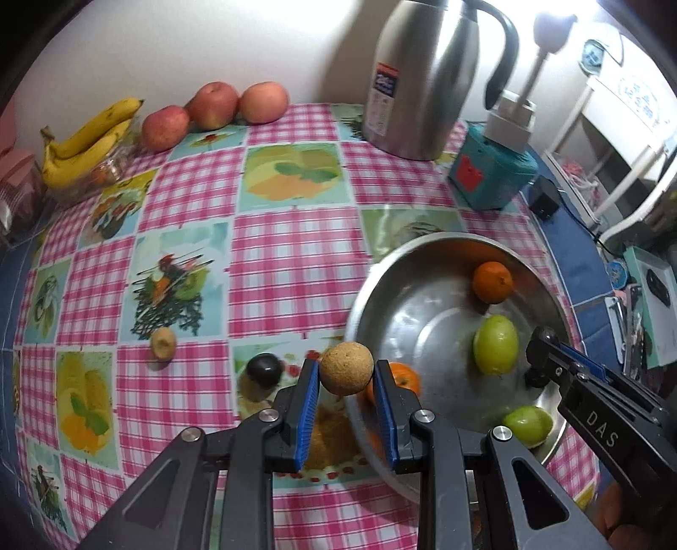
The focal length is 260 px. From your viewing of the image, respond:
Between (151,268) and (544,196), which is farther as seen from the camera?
(544,196)

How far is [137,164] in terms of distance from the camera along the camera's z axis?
26.3 cm

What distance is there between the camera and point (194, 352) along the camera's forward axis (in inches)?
7.15

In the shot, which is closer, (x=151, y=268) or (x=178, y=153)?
(x=151, y=268)

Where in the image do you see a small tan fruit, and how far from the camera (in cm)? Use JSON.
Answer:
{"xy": [163, 343], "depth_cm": 16.2}

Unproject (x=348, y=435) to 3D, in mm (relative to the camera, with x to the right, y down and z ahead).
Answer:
(4, 101, 171)

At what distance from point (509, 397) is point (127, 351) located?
1.149ft

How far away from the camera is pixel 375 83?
0.23m

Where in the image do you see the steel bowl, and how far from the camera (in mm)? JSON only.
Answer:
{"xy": [381, 287], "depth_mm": 190}

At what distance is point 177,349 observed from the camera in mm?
180

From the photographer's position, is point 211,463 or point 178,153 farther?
point 178,153

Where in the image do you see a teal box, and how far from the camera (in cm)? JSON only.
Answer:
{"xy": [493, 169], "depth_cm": 21.5}

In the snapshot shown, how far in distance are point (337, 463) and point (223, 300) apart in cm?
15.7

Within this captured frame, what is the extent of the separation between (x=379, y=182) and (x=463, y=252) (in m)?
0.12

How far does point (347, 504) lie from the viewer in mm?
149

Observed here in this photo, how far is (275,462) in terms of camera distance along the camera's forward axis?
0.214 feet

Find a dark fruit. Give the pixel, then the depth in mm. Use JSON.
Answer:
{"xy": [264, 369], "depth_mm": 166}

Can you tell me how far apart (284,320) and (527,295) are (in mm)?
234

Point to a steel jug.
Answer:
[416, 76]

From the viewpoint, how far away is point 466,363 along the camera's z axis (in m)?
0.20

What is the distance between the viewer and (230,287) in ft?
0.68

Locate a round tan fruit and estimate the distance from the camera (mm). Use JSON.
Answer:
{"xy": [346, 367], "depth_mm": 110}

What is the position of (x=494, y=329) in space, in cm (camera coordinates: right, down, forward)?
(11.9, 2.5, 17.9)
